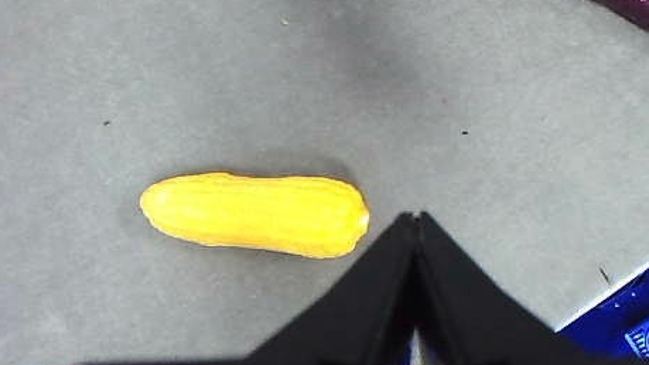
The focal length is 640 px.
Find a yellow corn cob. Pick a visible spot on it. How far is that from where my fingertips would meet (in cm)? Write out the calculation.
Where the fingertips would meet: pixel (418, 258), depth ≈ 12.3 cm
Yellow corn cob: pixel (297, 215), depth ≈ 35.1 cm
Ahead = object depth − fingertip depth = 35.1 − 12.3 = 22.8 cm
Right of the fingertips ≈ -6.4 cm
Down from the fingertips ≈ 3.1 cm
Distance = √(ahead² + right² + down²) = √(22.8² + (-6.4)² + 3.1²) = 23.9 cm
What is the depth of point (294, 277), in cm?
38.7
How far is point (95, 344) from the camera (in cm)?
38.6
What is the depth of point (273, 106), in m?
0.419
